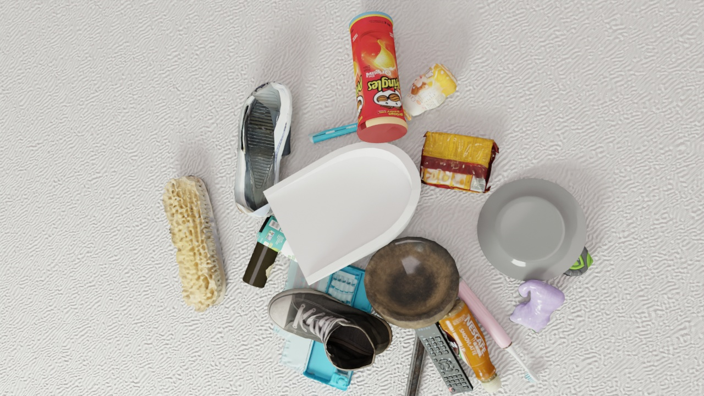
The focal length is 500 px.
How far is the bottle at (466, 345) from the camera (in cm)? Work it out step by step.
Edge pixels: (450, 311), (501, 386)
True size parallel to the image plane ≈ 16.0 cm
Apparent size = √((501 - 450)² + (386 - 311)²) = 91 px
Distance from the camera = focal length × true size / apparent size = 500 × 16.0 / 91 = 87.9 cm
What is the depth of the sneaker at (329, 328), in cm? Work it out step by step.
Edge pixels: (270, 300), (384, 351)
True size parallel to the image plane ≈ 21.8 cm
Apparent size = √((384 - 270)² + (351 - 300)²) = 125 px
Distance from the camera = focal length × true size / apparent size = 500 × 21.8 / 125 = 87.2 cm
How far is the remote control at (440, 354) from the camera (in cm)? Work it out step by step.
Edge pixels: (427, 326), (464, 392)
True size parallel to the image plane ≈ 13.5 cm
Apparent size = √((464 - 427)² + (392 - 326)²) = 76 px
Distance from the camera = focal length × true size / apparent size = 500 × 13.5 / 76 = 88.8 cm
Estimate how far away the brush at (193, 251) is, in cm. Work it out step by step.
Edge pixels: (182, 177), (209, 307)
True size parallel to the image plane ≈ 26.6 cm
Apparent size = √((209 - 182)² + (307 - 177)²) = 133 px
Distance from the camera = focal length × true size / apparent size = 500 × 26.6 / 133 = 100.0 cm
